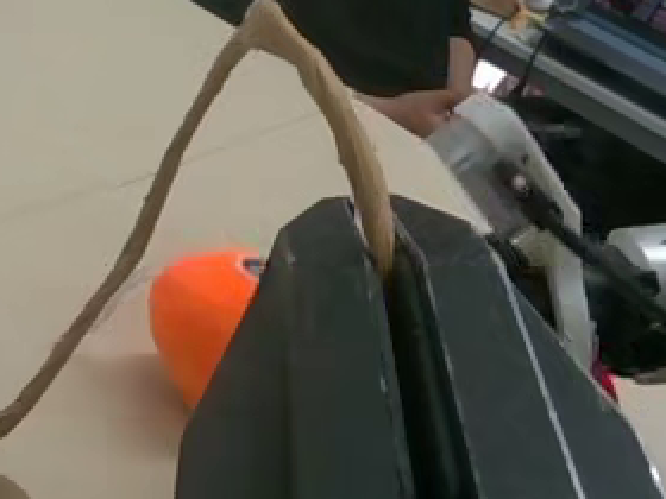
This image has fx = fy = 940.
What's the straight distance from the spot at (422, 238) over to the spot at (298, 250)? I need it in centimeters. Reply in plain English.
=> The spot at (298, 250) lies at a distance from the spot at (422, 238) of about 1.1 cm.
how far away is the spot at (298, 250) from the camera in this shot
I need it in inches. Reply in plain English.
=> The camera sees the spot at (298, 250) at a depth of 3.1 in.
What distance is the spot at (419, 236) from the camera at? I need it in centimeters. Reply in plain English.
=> From where the picture was taken, the spot at (419, 236) is about 8.1 cm away.
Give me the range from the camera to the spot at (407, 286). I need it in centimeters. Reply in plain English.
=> In this image, the depth of the spot at (407, 286) is roughly 7.6 cm.
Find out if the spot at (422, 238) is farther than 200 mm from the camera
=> No
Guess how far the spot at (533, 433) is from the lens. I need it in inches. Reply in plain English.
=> Seen from the camera, the spot at (533, 433) lies at a depth of 2.5 in.
